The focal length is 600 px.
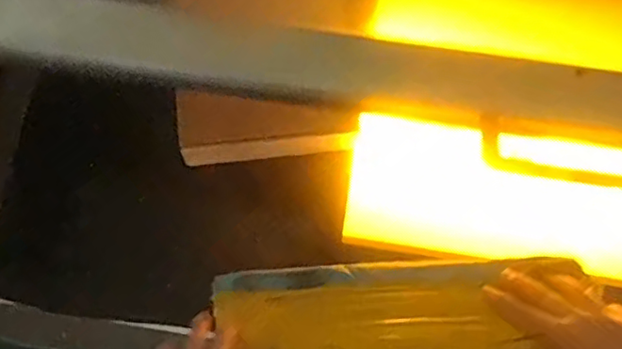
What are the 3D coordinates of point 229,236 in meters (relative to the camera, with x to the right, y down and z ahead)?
(-0.137, 0.103, 1.000)

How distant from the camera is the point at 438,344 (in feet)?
2.015

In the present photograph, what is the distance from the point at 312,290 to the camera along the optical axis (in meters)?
0.667

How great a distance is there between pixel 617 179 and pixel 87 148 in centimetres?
74.0

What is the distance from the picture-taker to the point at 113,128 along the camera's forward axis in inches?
36.96

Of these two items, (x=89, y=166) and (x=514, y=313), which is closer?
(x=514, y=313)

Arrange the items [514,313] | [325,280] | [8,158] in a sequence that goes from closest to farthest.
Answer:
[514,313] → [325,280] → [8,158]

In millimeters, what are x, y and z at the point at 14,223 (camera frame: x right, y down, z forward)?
(-452, 75, 893)

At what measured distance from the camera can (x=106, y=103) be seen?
3.030 feet

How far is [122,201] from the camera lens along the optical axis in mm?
970

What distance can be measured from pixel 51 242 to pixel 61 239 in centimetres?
1.6

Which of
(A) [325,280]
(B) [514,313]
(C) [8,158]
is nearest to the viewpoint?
(B) [514,313]

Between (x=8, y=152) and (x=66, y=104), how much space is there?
0.110m

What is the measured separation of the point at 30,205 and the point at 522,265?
27.76 inches

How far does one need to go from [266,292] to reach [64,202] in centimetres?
44.2

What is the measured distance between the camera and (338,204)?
0.954 meters

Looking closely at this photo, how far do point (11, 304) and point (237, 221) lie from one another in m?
0.362

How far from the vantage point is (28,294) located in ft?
2.959

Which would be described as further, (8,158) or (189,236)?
(189,236)

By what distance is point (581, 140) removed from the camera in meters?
0.688

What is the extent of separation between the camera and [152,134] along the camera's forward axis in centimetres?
95.5

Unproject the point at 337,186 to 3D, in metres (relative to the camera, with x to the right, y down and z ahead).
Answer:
(0.041, 0.018, 0.946)

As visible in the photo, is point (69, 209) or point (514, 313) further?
point (69, 209)
